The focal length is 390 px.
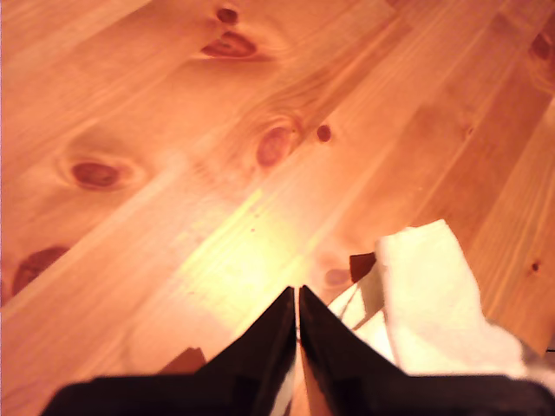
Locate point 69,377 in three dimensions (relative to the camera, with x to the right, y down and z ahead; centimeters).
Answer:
(-10.4, 7.8, 18.9)

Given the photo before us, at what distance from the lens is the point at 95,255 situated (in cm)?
21.0

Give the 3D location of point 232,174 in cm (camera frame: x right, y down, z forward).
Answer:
(-3.5, -2.6, 24.9)

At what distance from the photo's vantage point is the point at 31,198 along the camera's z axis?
20.8 centimetres

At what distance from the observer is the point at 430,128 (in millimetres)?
317

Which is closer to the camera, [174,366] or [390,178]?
[174,366]

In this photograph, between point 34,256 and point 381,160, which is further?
point 381,160

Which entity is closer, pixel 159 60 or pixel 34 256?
pixel 34 256

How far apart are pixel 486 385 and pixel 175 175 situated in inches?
8.30

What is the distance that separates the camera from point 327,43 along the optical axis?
0.310 m

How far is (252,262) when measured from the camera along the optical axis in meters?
0.235

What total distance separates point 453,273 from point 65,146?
244 mm

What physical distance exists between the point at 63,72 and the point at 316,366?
0.765ft

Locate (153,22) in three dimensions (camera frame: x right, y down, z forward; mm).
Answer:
(-90, -130, 265)

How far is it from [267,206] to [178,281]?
71mm

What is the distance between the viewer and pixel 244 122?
0.263 m

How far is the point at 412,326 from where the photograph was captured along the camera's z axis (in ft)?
0.783

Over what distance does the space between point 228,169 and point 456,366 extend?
0.186 metres

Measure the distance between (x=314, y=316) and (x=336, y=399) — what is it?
0.033 meters

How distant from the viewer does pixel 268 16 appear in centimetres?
29.9

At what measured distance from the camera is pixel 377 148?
0.962 ft
